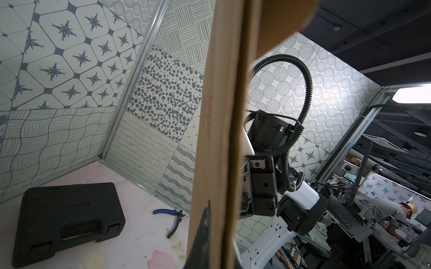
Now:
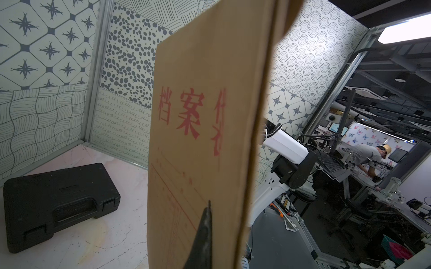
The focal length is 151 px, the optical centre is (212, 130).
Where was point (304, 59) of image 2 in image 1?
[318, 107]
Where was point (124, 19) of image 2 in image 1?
[158, 58]
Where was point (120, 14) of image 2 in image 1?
[156, 53]
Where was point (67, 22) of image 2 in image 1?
[113, 58]
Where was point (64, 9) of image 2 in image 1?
[113, 48]
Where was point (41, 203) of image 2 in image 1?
[53, 217]
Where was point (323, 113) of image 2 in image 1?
[338, 161]
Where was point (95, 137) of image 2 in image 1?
[111, 155]
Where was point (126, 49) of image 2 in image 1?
[155, 82]
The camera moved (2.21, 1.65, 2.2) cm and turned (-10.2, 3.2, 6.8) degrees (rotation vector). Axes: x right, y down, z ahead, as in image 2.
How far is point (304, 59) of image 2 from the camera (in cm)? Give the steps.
In image 1: (318, 107)
Lens distortion: small
Without the rotation = (318, 107) rotated by (10.2, -3.2, -6.8) degrees = (306, 68)
Shift in y = 68 - 59 = 9 px, too small to triangulate
Depth: about 65.9 cm
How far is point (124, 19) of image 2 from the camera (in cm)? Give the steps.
In image 1: (158, 58)
Lens distortion: small, but non-square pixels can throw off triangulation
Depth: about 62.7 cm
